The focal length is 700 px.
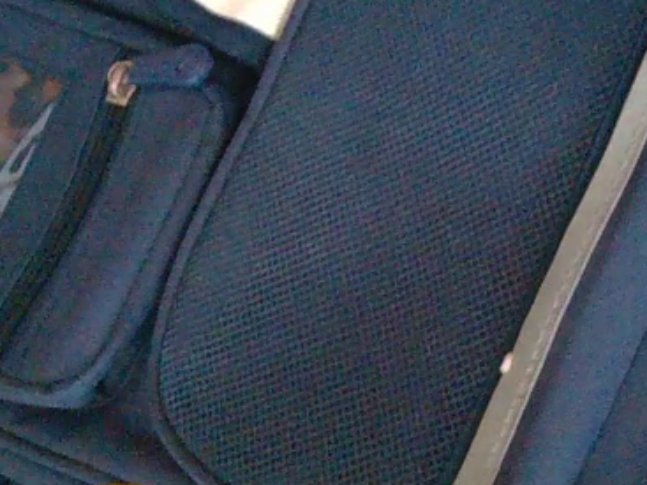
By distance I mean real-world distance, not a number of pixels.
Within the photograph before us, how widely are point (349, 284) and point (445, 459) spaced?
52 millimetres

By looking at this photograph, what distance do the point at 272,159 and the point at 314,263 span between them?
0.035m

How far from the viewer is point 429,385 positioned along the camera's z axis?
0.549 ft

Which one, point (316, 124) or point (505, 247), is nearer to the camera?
point (505, 247)

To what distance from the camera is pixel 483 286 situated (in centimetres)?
16.9

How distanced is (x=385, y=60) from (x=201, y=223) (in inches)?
2.75

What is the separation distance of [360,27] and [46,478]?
0.161 meters

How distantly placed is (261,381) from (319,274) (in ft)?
0.106

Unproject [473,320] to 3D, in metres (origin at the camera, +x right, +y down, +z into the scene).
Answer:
(0.037, 0.019, 0.168)

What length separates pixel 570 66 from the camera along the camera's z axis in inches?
6.85

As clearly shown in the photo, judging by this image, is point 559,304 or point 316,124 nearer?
point 559,304

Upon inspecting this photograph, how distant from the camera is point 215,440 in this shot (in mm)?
182

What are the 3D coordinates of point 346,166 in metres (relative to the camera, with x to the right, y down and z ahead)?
(0.007, -0.021, 0.198)

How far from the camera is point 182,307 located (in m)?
0.199

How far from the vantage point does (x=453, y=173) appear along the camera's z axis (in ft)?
0.596

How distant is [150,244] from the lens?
210 millimetres

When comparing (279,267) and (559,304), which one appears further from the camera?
(279,267)

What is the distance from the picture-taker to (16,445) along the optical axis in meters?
0.213

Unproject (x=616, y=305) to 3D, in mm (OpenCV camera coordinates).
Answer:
(66, 14, 151)

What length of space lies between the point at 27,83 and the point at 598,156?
0.178 meters

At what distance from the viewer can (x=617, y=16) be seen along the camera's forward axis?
173mm
